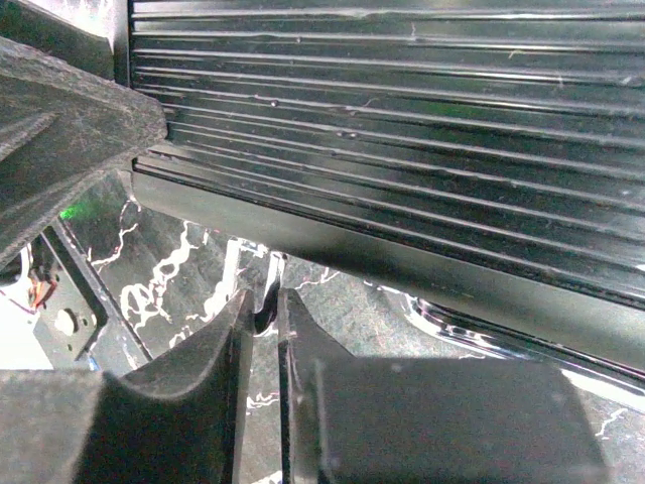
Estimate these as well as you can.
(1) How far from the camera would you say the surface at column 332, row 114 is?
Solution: 10.2 cm.
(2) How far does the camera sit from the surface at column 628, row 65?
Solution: 7.4 cm.
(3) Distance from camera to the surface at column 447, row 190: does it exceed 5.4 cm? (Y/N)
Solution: Y.
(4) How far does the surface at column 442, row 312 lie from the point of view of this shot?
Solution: 16.2 cm.
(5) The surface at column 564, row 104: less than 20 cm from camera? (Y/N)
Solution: Y.
